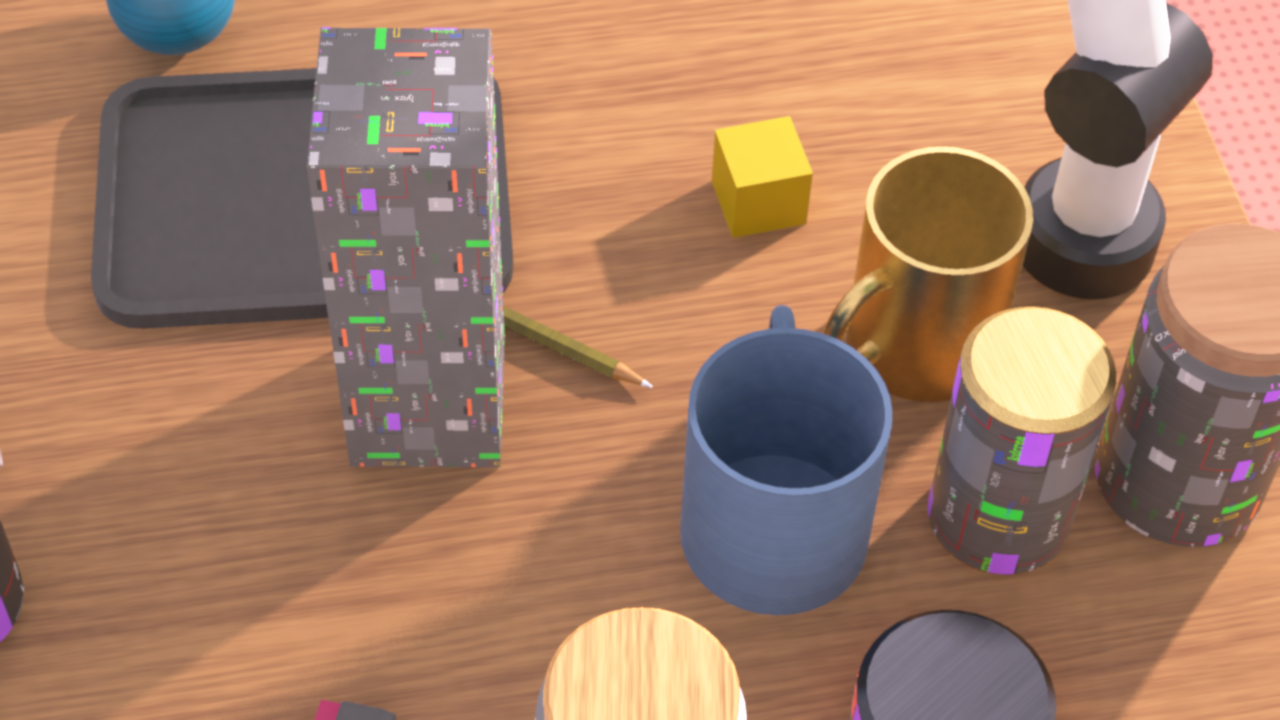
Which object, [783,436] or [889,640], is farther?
[783,436]

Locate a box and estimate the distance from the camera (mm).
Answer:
(411, 242), 949 mm

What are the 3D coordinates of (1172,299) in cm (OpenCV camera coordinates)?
(22.2, -2.5, 96.4)

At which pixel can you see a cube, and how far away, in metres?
(761, 176), 1.142 metres

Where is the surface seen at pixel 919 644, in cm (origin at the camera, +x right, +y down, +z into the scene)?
(12.0, 12.2, 99.3)

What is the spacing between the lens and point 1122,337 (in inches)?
44.77

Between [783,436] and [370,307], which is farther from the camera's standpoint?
[783,436]

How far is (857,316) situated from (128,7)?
41.1 centimetres

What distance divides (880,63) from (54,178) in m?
0.438

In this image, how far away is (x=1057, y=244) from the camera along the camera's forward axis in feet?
3.699

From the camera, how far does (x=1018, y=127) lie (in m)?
1.218

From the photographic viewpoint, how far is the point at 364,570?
1.049 metres

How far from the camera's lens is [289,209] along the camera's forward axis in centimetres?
117.0

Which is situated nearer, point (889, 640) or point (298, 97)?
point (889, 640)

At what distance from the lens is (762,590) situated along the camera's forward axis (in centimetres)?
102.4

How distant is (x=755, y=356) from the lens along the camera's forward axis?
3.346 feet

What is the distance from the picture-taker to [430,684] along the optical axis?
1.016 metres

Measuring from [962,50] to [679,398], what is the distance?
280mm

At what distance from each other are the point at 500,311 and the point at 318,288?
0.115m
